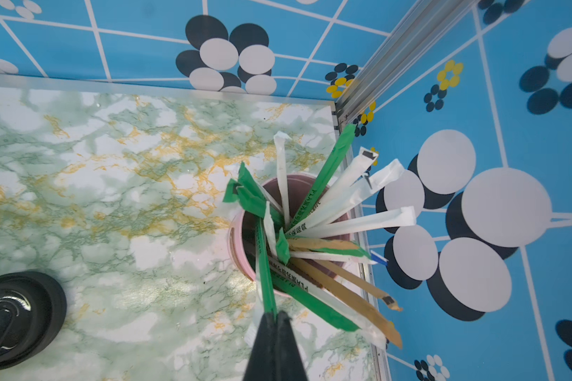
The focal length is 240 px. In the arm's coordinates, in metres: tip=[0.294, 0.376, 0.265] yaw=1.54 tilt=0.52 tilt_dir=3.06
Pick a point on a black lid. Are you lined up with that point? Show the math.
Black lid: pixel (9, 320)
Spot straight below the gripper: (267, 326)
Error right in the image: about -0.261 m
Error up in the image: about -0.067 m, ignoring height (the point only appears above the landing spot because of the viewpoint)
Image right, in the arm's axes = (cos(yaw), sin(yaw)) = (cos(1.54), sin(1.54)) = (0.031, 1.000)
Image up, in the arm's axes = (-sin(yaw), cos(yaw)) = (-1.000, 0.031)
Move = error right * image right + error up * image up = -0.261 * (0.031, 1.000) + (-0.067) * (-1.000, 0.031) = (0.059, -0.263) m
Goal = tip + move = (0.294, 0.376) + (0.059, -0.263) = (0.353, 0.113) m
Distance to move = sqrt(0.059^2 + (-0.263)^2) = 0.270 m
Lined up (within 0.02 m)? 0.270 >= 0.02, so no
